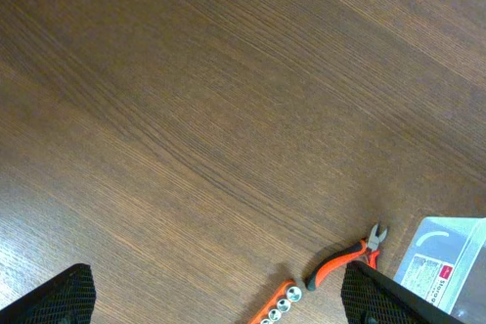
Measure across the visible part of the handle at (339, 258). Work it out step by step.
Physical size ≈ 8.2 cm
Endpoints: (306, 283), (364, 240)
Size in the image = √((364 - 306)² + (283 - 240)²) = 72 px
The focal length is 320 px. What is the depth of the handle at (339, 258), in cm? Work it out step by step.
Depth = focal length · physical size / size in the image = 320 · 8.2 / 72 = 36.4 cm
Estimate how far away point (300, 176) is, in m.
0.368
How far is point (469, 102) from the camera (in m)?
0.381
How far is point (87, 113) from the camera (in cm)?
36.7
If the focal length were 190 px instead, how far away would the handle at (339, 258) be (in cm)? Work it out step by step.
Depth = focal length · physical size / size in the image = 190 · 8.2 / 72 = 21.6 cm
